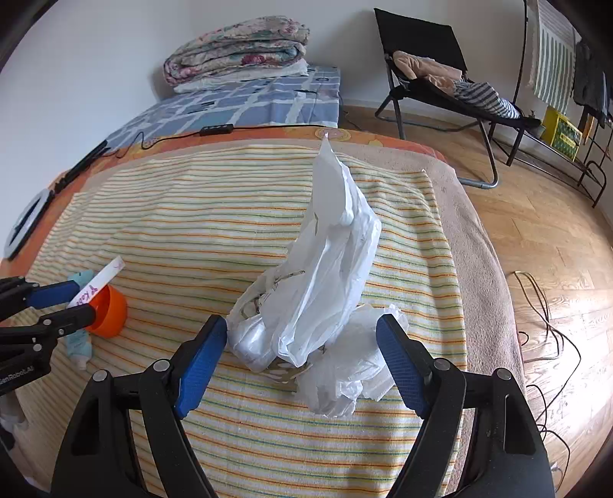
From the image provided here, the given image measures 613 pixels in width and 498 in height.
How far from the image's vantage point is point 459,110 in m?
0.53

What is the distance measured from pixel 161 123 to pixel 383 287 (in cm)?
79.4

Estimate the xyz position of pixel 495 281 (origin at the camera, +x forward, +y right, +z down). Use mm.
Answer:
(169, 188, 26)

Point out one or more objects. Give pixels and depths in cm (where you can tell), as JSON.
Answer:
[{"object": "crumpled white plastic bag", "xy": [322, 283], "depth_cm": 7.8}, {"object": "folding chair", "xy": [423, 40]}]

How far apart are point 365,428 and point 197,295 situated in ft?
0.49

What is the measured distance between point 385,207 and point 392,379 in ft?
0.51

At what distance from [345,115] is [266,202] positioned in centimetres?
131.6

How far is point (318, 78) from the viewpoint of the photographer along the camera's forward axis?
802mm

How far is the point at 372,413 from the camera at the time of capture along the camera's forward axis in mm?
115

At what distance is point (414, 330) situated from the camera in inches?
5.68

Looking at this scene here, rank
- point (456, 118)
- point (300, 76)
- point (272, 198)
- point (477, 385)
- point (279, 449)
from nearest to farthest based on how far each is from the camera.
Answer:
point (477, 385) < point (279, 449) < point (272, 198) < point (300, 76) < point (456, 118)

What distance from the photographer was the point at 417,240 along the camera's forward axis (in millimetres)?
194

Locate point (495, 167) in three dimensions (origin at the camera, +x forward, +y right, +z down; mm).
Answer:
(749, 887, -396)

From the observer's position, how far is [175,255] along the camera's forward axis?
0.19m

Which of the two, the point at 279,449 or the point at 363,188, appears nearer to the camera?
the point at 279,449

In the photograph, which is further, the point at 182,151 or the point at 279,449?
the point at 182,151

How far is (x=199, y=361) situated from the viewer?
3.10 inches

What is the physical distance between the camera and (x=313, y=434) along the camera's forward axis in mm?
109
